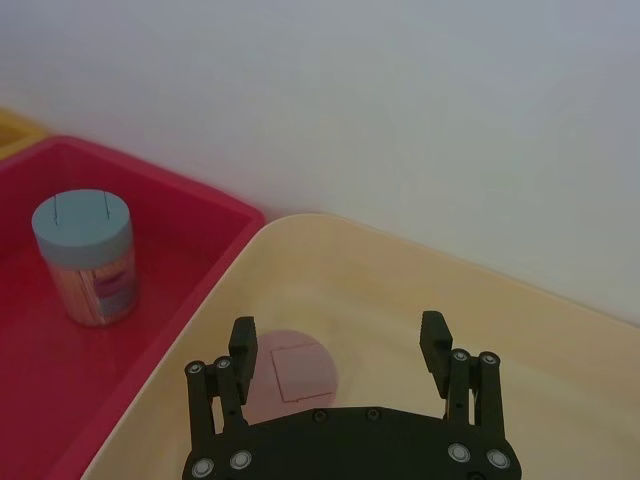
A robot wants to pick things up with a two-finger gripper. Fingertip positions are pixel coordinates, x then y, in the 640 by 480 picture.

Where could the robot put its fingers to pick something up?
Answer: [[24, 267], [151, 238]]

